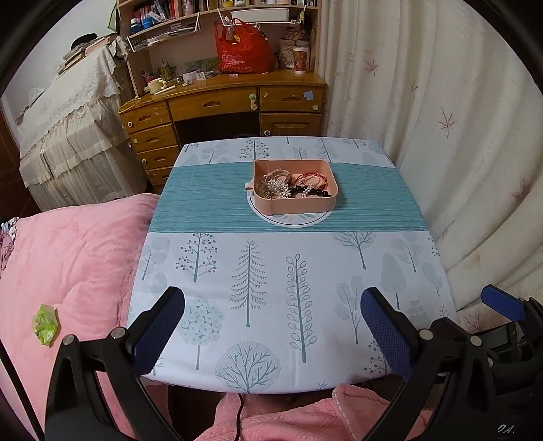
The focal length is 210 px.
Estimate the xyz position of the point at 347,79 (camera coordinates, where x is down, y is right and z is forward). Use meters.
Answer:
(-0.641, 0.328, 0.675)

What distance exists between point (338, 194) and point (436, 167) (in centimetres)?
26.3

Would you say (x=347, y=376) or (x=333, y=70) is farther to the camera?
(x=333, y=70)

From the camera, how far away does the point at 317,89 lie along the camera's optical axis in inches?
34.45

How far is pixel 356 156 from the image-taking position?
1.853 feet

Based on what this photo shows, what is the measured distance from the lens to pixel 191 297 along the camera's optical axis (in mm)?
341

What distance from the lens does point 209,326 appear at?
311 millimetres

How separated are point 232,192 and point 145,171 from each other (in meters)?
1.144

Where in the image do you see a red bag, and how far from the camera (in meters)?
(243, 51), 0.799 meters

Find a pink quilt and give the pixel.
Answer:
(68,258)

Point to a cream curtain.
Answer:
(458, 136)

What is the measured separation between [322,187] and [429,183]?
0.283m

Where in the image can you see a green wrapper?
(45,324)

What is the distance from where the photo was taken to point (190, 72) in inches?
36.82

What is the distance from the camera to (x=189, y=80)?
0.961m

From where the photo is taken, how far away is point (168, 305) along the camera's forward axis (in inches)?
3.59

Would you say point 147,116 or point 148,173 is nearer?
point 147,116

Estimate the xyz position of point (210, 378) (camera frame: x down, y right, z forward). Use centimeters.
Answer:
(23.5, -9.4, 26.0)

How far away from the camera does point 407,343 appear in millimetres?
61

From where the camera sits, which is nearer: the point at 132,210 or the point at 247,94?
the point at 132,210

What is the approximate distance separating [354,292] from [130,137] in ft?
4.621

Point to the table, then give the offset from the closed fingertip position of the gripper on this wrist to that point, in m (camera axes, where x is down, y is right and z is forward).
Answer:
(272,288), offset (0.066, 0.003, 0.218)

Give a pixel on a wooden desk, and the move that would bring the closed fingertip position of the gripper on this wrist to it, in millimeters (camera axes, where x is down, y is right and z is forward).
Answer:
[221,105], offset (-691, -260, 812)
